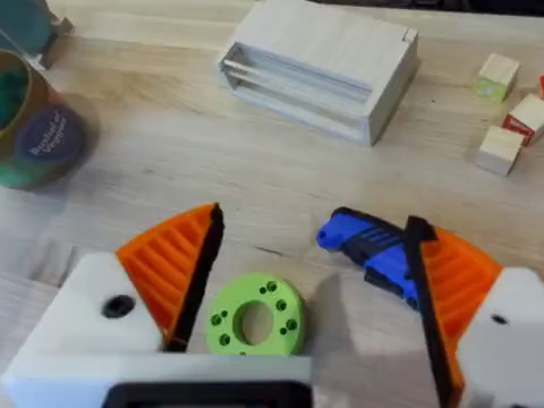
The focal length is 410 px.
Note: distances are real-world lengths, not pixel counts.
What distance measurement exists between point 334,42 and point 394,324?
0.277 m

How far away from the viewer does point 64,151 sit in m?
0.486

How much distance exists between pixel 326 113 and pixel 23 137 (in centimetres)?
30.8

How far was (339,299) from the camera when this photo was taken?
37.0 cm

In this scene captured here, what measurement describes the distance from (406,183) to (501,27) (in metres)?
0.210

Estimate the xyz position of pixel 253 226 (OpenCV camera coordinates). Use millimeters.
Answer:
(-18, 22, 419)

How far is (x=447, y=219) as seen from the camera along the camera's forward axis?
0.369 m

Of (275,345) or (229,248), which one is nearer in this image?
(275,345)

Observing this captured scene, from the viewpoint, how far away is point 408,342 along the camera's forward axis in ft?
1.120

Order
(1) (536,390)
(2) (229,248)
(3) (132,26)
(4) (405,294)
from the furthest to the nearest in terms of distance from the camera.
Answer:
(3) (132,26) > (2) (229,248) > (4) (405,294) > (1) (536,390)

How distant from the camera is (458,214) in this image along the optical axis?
14.49 inches

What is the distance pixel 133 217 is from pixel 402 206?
284mm

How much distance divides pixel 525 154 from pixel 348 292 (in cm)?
21.1

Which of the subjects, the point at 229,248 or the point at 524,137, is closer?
the point at 524,137

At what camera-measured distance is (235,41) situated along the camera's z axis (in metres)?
0.447

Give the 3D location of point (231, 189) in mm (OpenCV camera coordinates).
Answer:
(-42, -15, 442)

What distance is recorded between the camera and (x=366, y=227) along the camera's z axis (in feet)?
1.148

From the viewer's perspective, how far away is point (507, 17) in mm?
429

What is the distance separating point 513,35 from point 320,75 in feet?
0.704

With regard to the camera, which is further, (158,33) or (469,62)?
(158,33)

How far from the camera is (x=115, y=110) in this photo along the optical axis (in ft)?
1.734

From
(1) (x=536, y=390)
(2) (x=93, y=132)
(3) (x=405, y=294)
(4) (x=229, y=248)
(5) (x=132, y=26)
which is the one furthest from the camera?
(5) (x=132, y=26)

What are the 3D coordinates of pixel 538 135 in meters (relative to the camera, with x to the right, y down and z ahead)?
(0.247, -0.063, 0.364)
